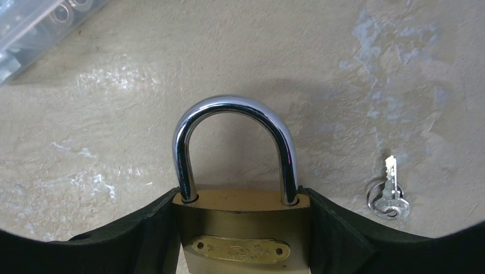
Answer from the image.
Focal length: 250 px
(1) In image terms, is the small silver key @ (391, 205) left of the end effector?
Solution: No.
(2) How long is a straight line from the fingertips to the brass padlock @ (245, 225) in centimetres? Roughly is fine. Number only.
Solution: 4
